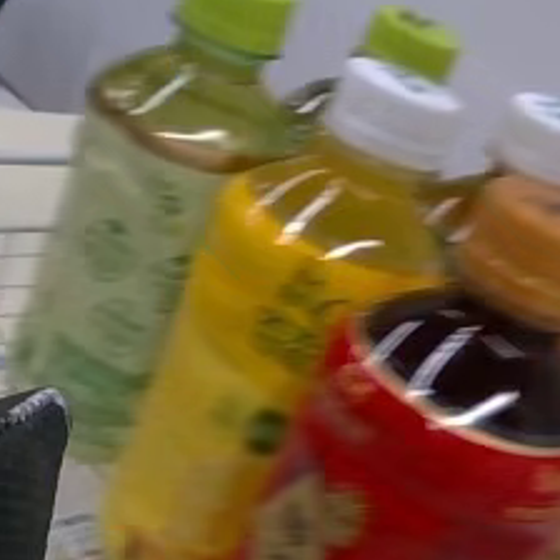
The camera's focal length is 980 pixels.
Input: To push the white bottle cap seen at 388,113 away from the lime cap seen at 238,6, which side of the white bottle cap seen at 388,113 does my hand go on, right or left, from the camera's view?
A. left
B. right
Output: A.
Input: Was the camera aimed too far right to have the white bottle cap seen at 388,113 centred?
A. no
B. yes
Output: A.
